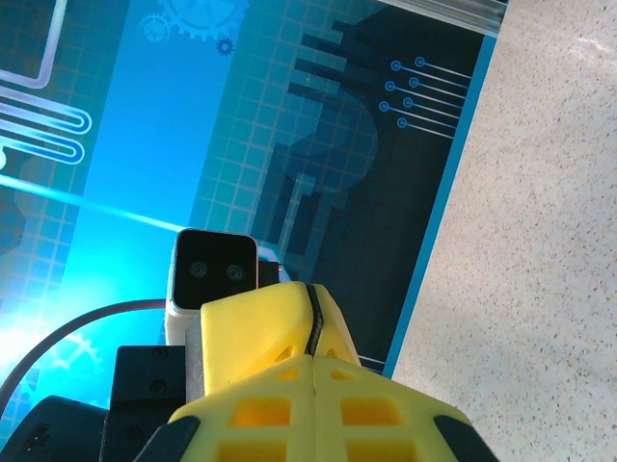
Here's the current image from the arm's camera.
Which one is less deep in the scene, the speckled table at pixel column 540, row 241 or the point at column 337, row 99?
I'd say the speckled table at pixel column 540, row 241.
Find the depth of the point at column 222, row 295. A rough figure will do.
Looks like 18 cm.
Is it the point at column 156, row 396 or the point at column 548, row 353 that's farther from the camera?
It would be the point at column 548, row 353.
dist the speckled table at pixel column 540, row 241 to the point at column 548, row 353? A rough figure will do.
Roughly 11 cm in a straight line.
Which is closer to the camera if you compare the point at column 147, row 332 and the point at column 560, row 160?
That would be the point at column 560, row 160.
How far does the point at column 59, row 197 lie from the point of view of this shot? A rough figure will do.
65 cm.
